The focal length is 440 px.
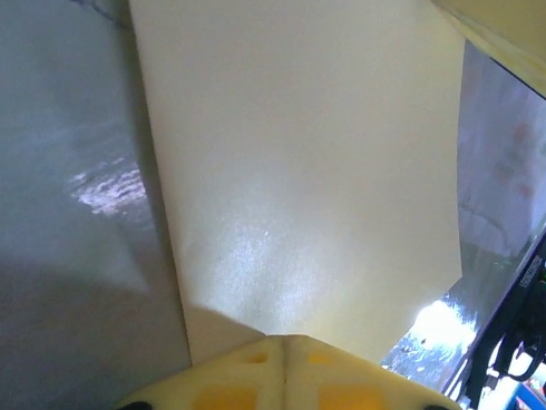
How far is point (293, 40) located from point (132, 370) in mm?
56

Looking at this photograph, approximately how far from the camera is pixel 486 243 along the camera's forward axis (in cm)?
21.5

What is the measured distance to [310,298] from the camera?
0.324 ft

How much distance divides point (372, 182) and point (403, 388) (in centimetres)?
4.9

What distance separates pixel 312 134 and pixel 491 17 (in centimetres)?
4.1

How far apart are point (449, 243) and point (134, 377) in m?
0.13

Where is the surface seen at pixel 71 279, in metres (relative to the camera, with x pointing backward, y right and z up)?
(-0.053, -0.024, -0.009)

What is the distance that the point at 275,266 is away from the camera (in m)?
0.09

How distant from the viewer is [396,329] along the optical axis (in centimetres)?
15.1

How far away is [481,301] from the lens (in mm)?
256

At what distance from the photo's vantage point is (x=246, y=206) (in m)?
0.07

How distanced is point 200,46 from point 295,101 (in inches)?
0.87

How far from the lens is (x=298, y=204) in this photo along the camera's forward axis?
0.274ft

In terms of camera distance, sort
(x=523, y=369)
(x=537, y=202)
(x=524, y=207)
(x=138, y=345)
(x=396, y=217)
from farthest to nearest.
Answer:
(x=523, y=369)
(x=537, y=202)
(x=524, y=207)
(x=396, y=217)
(x=138, y=345)

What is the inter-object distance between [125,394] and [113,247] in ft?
0.08

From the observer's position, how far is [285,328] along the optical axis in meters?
0.10

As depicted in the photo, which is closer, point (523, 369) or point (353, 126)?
point (353, 126)

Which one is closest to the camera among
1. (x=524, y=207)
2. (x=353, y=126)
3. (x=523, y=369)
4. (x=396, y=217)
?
(x=353, y=126)

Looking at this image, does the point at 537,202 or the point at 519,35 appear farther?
the point at 537,202

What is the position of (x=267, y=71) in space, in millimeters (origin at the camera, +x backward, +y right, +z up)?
(-66, -1, 20)

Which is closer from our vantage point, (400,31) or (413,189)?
(400,31)

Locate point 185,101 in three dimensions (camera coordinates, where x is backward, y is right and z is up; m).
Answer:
(-0.057, -0.011, 0.013)

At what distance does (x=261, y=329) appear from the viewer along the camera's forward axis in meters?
0.09
